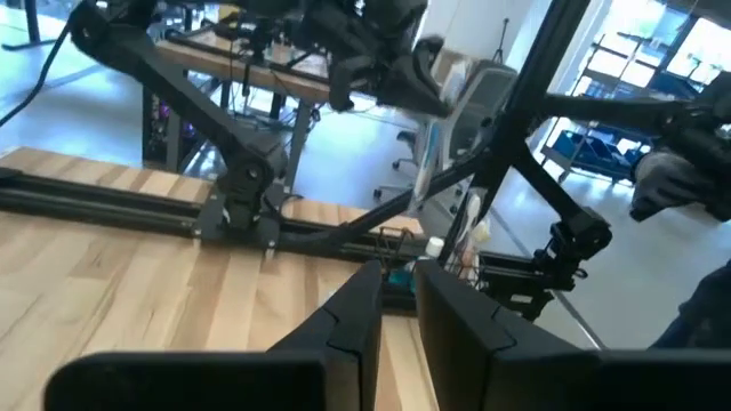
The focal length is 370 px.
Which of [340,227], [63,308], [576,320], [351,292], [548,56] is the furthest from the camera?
[576,320]

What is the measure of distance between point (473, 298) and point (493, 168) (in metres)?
0.525

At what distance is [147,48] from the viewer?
19.06 inches

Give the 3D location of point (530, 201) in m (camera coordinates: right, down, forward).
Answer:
(1.630, -0.076, 3.696)

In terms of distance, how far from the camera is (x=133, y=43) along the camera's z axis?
47.0 cm

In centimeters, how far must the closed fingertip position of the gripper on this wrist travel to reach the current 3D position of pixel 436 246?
45.2

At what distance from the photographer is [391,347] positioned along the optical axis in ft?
1.595

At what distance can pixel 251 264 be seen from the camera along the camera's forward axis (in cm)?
54.9

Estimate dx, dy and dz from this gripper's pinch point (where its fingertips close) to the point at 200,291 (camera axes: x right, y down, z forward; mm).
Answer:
(-226, 88, 366)

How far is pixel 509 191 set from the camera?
381.9 cm

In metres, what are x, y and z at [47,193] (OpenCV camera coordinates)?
(-0.469, -0.023, 0.536)

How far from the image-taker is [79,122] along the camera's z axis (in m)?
2.501

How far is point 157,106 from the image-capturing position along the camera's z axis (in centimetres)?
216.7

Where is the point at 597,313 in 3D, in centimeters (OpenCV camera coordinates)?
(148.7, 67.4, 236.9)

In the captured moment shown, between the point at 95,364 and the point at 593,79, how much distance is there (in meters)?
5.114

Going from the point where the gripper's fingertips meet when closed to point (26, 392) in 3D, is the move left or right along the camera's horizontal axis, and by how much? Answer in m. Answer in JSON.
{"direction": "left", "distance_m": 0.310}

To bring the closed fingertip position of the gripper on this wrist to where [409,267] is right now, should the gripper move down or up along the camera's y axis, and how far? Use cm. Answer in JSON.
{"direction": "down", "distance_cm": 6.5}

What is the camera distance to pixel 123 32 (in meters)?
0.467

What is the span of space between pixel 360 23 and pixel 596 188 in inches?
207.62

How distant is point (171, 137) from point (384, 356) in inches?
65.37

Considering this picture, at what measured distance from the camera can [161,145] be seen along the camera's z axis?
225.5 centimetres

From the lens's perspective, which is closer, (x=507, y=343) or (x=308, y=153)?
(x=507, y=343)

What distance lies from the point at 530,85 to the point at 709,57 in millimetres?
5042

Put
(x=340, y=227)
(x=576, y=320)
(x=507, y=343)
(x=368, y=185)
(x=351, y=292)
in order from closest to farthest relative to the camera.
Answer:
(x=507, y=343)
(x=351, y=292)
(x=340, y=227)
(x=576, y=320)
(x=368, y=185)

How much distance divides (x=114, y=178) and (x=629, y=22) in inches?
197.39

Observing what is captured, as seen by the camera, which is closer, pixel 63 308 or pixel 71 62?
pixel 63 308

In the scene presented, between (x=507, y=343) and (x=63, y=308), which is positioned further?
(x=63, y=308)
